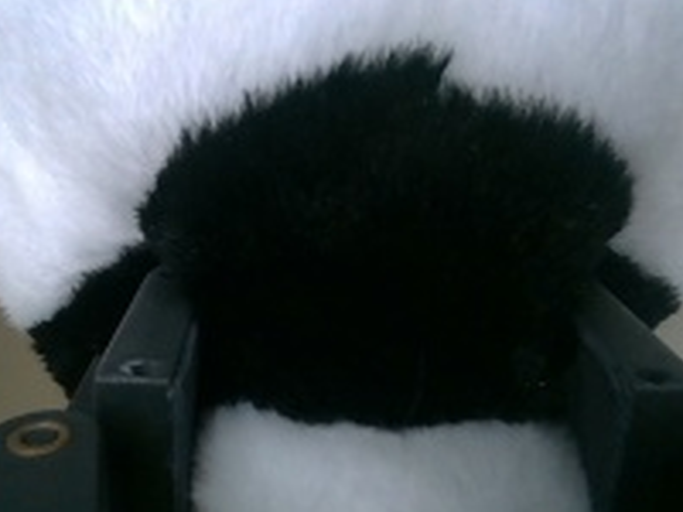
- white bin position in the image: White bin not found
- camera depth of the spot at (445, 356): 0.08m
